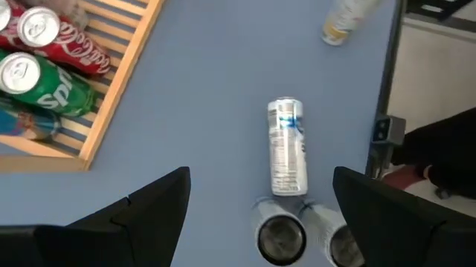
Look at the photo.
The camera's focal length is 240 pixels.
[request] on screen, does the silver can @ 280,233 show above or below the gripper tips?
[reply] below
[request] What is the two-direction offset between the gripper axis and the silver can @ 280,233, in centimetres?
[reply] right 3.3cm, then down 13.3cm
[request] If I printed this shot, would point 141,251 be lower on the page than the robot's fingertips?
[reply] yes
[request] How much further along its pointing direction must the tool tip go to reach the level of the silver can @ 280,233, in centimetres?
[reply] 11.2cm
